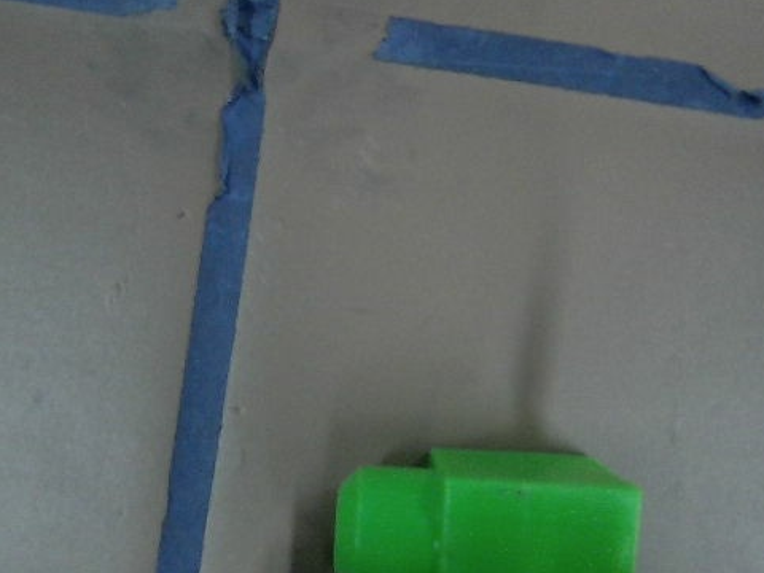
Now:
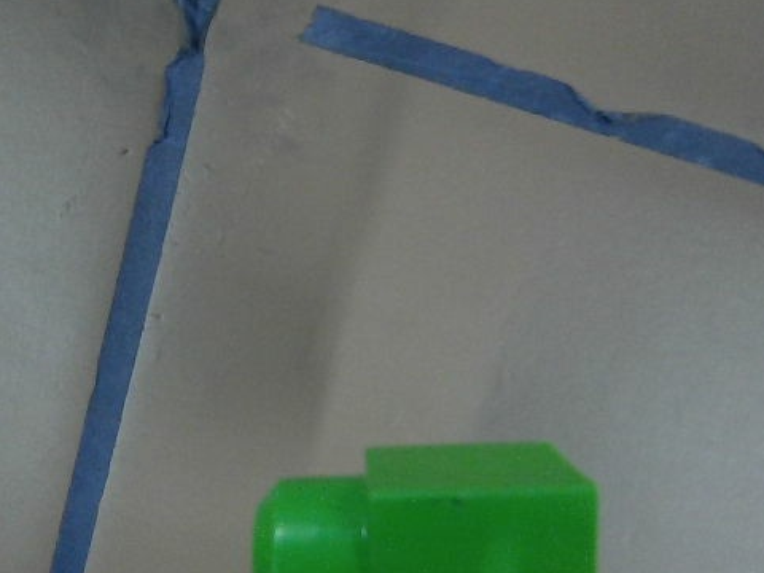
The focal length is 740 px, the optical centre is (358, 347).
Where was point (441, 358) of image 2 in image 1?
[594, 417]
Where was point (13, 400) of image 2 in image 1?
[67, 538]
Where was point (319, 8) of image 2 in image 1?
[392, 20]
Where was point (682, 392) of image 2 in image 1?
out of view
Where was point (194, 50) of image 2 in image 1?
[252, 86]
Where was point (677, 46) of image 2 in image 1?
out of view
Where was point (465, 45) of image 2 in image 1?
[570, 37]
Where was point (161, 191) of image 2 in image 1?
[228, 256]
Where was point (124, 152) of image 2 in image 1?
[180, 215]
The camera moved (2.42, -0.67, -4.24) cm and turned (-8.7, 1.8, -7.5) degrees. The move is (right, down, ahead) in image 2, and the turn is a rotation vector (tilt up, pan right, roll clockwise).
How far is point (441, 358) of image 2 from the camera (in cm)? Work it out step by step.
In image 1: (594, 417)
Lens distortion: small
Corrected for the turn = (594, 417) rotated by (8.7, -1.8, 7.5) degrees = (564, 333)
Parallax in x = 564 - 441 = 123 px
Pixels from centre = 564 - 358 = 206 px
Depth = (focal length * move right - pixels from centre * move ahead) / parallax = (740 * 2.42 - 206 * (-4.24)) / 123 = (1790.8 - (-873.44)) / 123 = 2664.24 / 123 = 21.7 cm
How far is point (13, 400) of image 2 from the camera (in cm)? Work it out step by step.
In image 1: (67, 538)
Lens distortion: small
Corrected for the turn = (67, 538) rotated by (8.7, -1.8, 7.5) degrees = (32, 384)
Parallax in x = 32 - 13 = 19 px
Pixels from centre = 32 - 358 = -326 px
Depth = (focal length * move right - pixels from centre * move ahead) / parallax = (740 * 2.42 - (-326) * (-4.24)) / 19 = (1790.8 - 1382.24) / 19 = 408.56 / 19 = 21.5 cm
